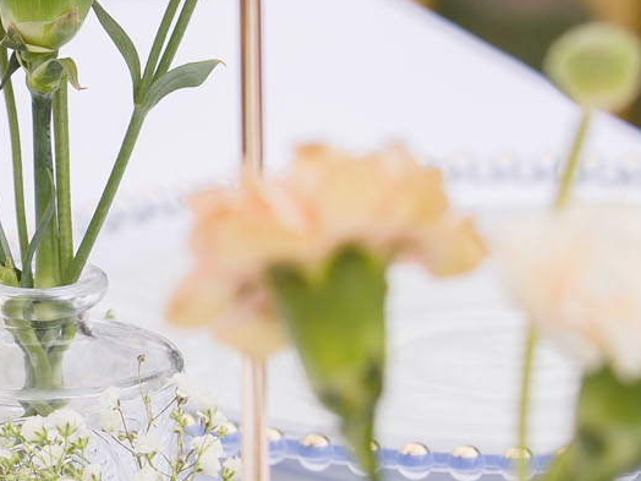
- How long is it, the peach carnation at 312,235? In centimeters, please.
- 5.7 cm
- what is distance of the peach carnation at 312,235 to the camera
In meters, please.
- 0.855 m
